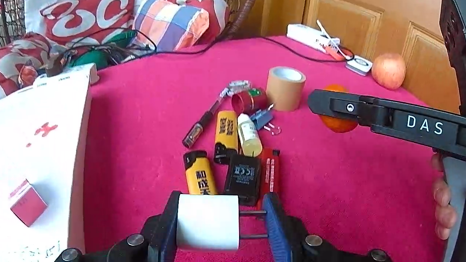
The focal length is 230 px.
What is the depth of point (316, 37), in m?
0.52
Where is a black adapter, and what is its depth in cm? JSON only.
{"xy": [242, 178], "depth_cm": 19.0}
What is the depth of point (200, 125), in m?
0.26
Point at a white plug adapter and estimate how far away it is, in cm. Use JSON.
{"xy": [207, 221], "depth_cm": 9.5}
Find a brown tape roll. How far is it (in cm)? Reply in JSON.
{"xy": [285, 87], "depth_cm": 28.0}
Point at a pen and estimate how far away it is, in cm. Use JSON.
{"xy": [202, 124], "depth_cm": 26.2}
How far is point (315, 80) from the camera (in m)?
0.39
